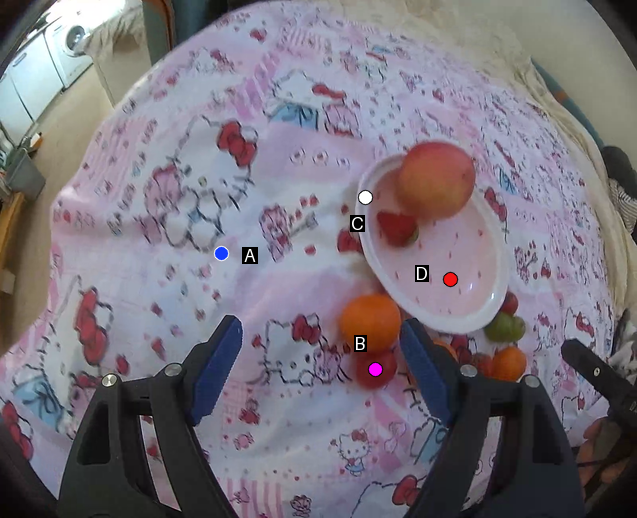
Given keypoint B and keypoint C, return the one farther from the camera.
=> keypoint C
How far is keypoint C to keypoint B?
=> 14.5 cm
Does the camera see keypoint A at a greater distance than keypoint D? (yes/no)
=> no
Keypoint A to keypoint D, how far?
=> 21.9 cm
